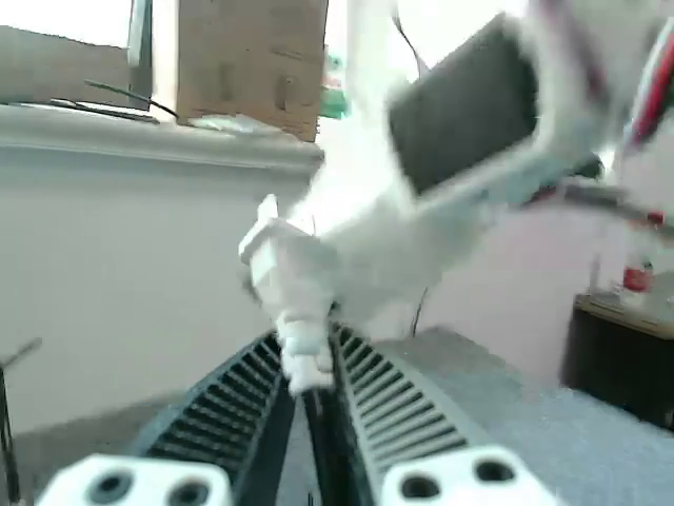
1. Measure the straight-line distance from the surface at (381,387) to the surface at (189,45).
0.481 meters
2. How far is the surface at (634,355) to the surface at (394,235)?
1.312 meters
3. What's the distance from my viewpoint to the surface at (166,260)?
0.466 meters
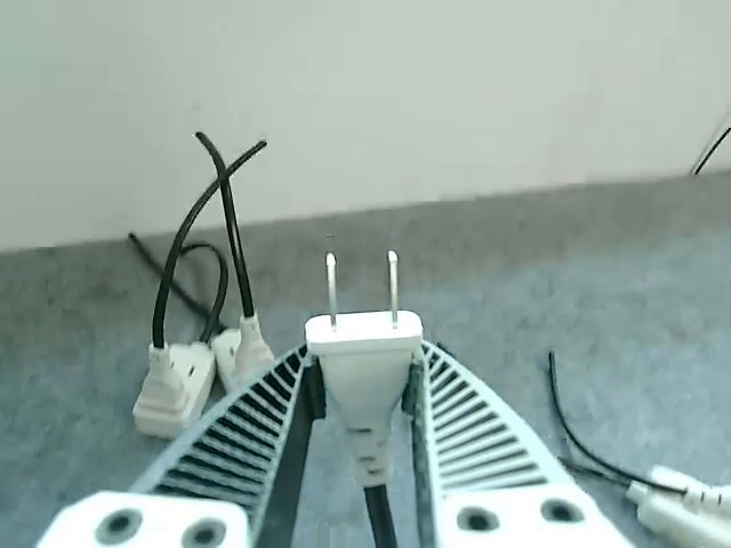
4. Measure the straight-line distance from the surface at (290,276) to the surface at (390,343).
0.268 meters
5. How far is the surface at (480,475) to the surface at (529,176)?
0.462 meters
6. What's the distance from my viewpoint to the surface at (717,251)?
0.441 meters
